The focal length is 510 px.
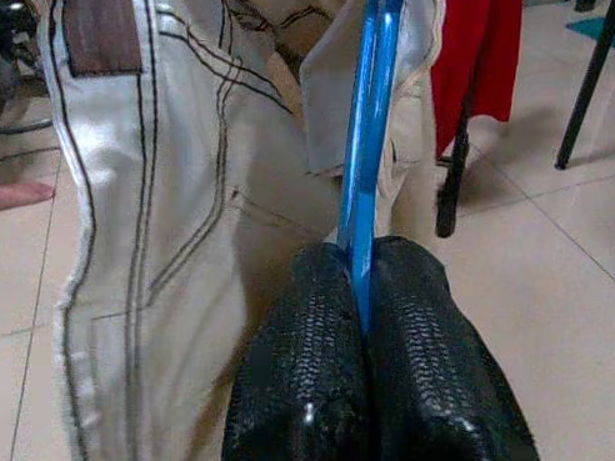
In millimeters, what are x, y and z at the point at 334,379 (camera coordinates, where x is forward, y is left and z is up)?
(61, -3, -18)

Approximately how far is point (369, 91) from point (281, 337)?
0.176ft

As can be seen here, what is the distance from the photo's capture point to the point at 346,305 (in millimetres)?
73

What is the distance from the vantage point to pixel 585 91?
1.030 meters

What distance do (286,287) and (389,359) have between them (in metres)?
0.019

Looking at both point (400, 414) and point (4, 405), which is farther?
point (4, 405)

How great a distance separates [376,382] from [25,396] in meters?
1.045

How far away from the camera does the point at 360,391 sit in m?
0.062

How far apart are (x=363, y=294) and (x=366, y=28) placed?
0.063 metres

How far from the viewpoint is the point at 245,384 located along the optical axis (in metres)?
0.065

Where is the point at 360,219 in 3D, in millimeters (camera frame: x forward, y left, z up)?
(88, -9, 2)

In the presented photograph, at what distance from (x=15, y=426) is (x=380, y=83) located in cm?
103.3

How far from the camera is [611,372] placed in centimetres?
84.7

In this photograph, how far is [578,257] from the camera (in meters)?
0.988

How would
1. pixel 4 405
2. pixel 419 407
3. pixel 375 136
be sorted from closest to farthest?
pixel 419 407 → pixel 375 136 → pixel 4 405

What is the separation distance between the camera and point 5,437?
0.892 m

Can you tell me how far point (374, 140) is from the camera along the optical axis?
92 millimetres

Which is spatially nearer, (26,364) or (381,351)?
(381,351)

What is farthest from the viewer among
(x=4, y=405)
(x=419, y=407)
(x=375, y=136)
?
(x=4, y=405)

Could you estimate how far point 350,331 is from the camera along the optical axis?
69 mm

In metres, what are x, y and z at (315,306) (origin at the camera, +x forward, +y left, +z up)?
(0.070, -0.001, -0.011)

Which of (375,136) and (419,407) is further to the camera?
(375,136)
